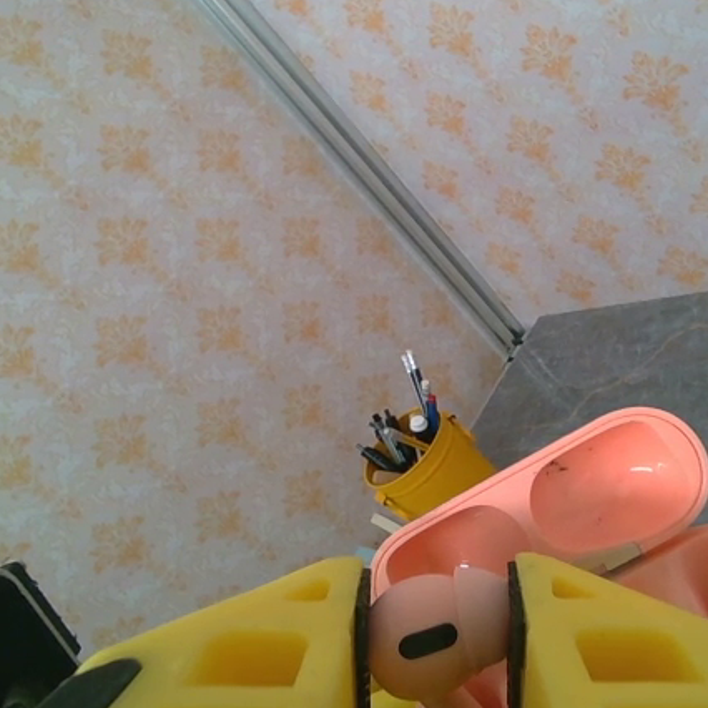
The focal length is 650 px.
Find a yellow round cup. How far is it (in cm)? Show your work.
Location: (432, 469)
Edge pixels: (377, 501), (473, 439)
Span in pixels = √((473 − 377)² + (501 − 439)²) = 114 px
Real span ≈ 10.5 cm
Distance = focal length × real span / span in pixels = 650 × 10.5 / 114 = 59.9 cm
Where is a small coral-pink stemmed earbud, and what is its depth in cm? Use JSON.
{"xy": [431, 630], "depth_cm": 8.3}
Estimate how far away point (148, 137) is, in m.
0.643
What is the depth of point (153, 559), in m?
0.617
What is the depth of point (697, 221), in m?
0.603
